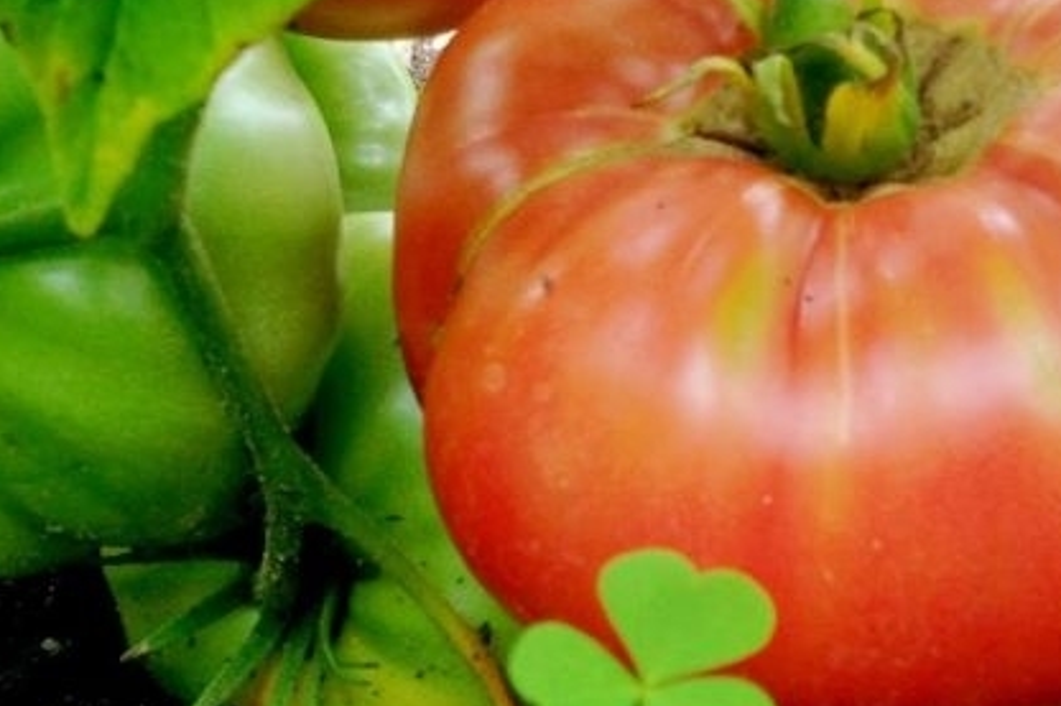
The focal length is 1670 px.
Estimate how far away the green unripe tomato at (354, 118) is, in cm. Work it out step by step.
Endpoints: (333, 40), (388, 211)
Physical size: about 2.9 cm
Size in pixels = sqrt((388 - 333)^2 + (211 - 40)^2) = 180 px
Depth = focal length * physical size / size in pixels = 1670 * 2.9 / 180 = 26.9 cm
